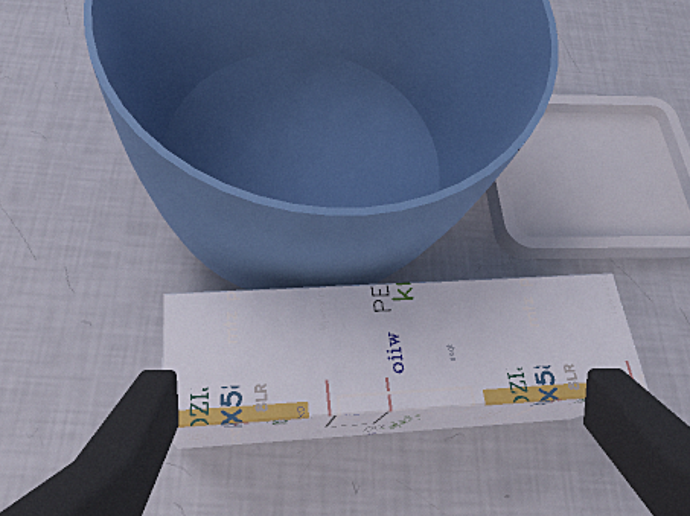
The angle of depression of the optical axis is 66°.
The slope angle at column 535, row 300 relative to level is 0°.
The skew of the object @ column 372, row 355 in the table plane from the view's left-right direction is 6°.
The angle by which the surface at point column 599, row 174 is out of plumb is 90°.
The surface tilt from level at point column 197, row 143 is 0°.
